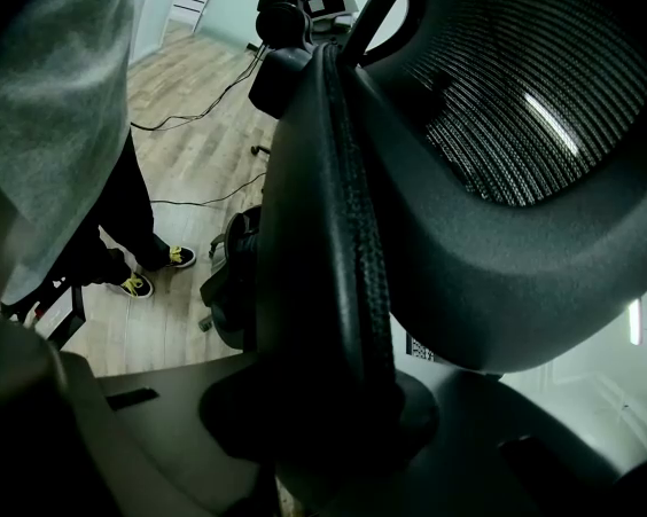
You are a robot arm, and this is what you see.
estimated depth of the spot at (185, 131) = 870 mm
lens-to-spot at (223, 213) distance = 987 mm
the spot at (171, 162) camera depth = 793 mm
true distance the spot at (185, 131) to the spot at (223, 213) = 741 mm
